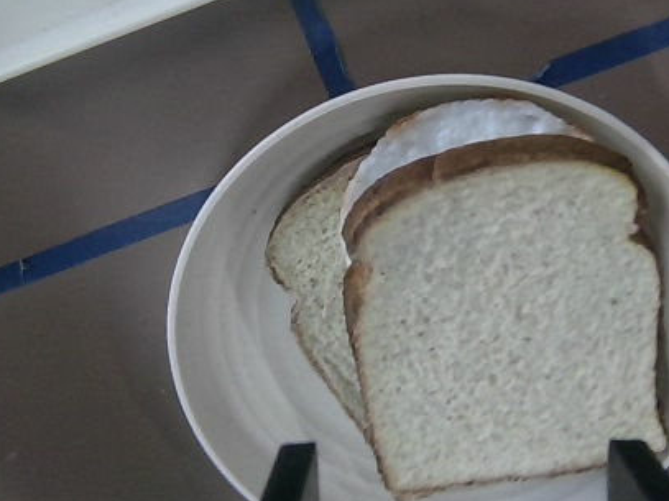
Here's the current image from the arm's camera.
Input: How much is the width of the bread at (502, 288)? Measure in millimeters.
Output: about 100 millimeters
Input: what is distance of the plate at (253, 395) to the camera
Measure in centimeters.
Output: about 29.7 centimeters
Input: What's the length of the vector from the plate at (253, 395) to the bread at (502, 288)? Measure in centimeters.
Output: about 11.5 centimeters
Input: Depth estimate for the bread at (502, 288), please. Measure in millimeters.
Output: about 244 millimeters
